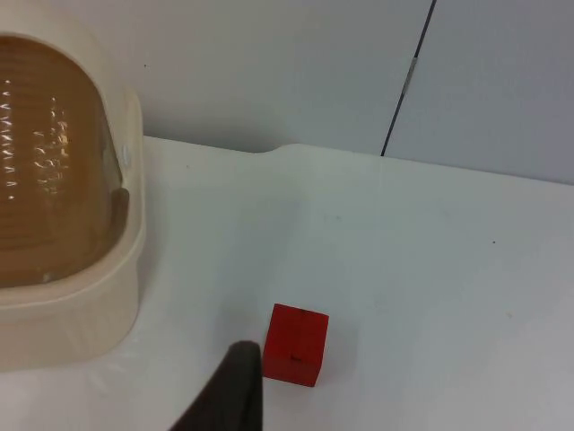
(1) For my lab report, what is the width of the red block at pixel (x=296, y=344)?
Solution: 5.0cm
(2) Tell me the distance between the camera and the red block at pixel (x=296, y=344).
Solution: 46.3cm
